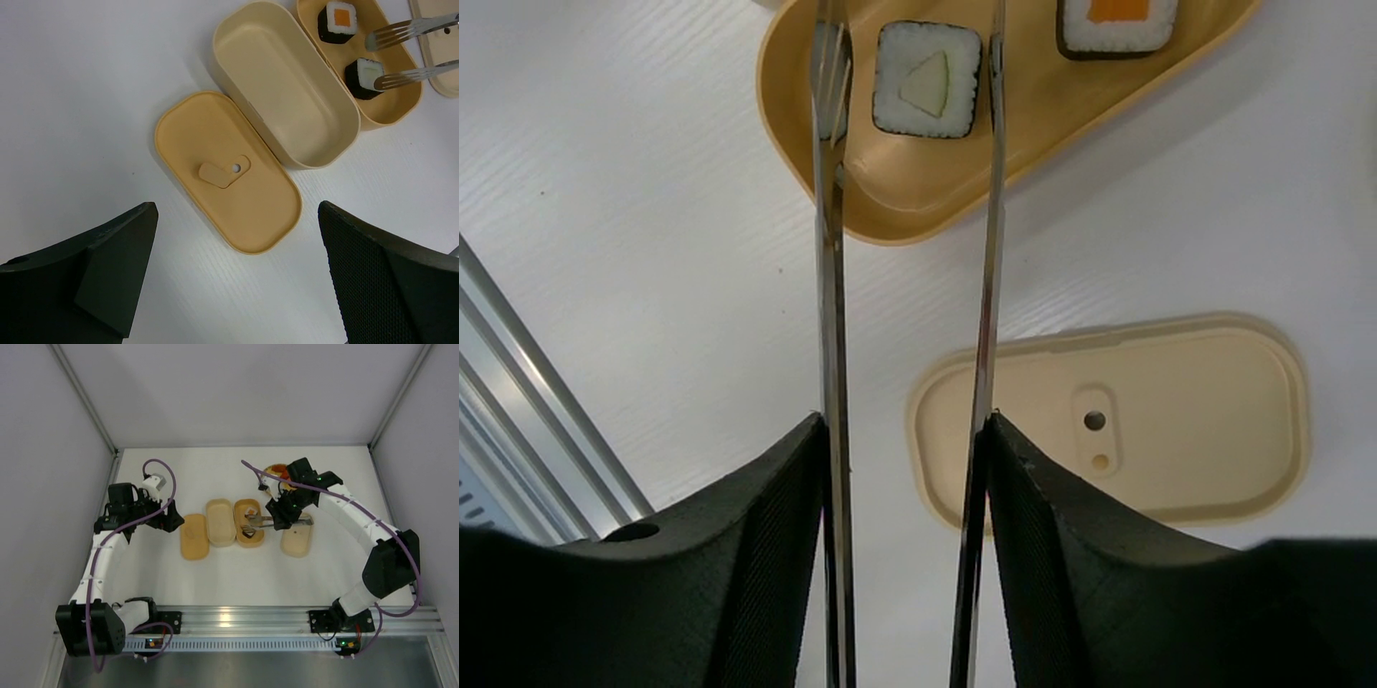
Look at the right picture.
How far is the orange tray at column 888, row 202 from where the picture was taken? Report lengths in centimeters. 25.7 cm
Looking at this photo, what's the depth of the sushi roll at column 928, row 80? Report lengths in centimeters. 21.8 cm
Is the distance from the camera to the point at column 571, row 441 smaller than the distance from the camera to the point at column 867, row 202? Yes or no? no
